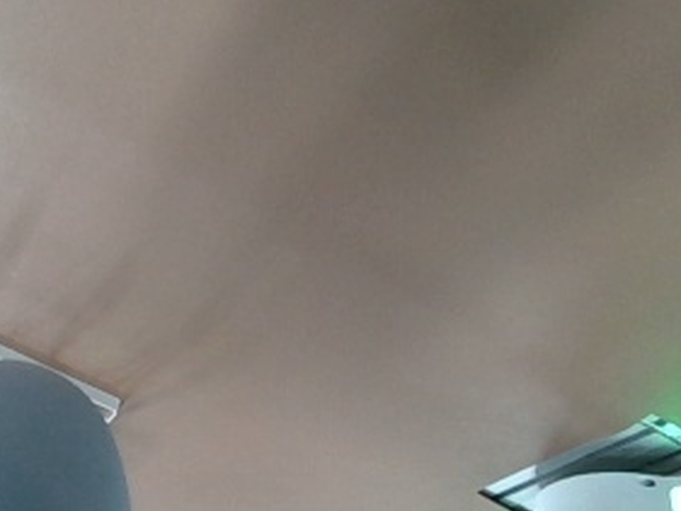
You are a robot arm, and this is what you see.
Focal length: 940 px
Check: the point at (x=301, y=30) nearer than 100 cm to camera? yes
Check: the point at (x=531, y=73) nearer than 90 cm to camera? yes
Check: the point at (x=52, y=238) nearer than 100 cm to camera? yes
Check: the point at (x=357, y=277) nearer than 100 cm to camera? yes
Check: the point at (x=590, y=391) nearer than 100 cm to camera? yes
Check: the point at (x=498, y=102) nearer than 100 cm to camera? yes
